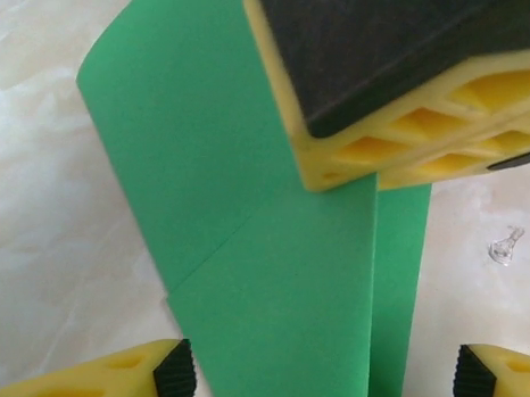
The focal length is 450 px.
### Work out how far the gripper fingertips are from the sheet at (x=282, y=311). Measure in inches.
around 0.7 inches

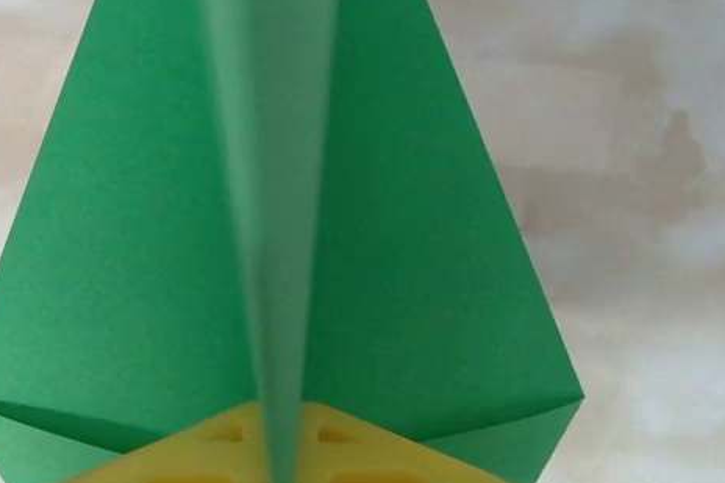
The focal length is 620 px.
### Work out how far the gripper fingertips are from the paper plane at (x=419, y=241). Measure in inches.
around 1.4 inches

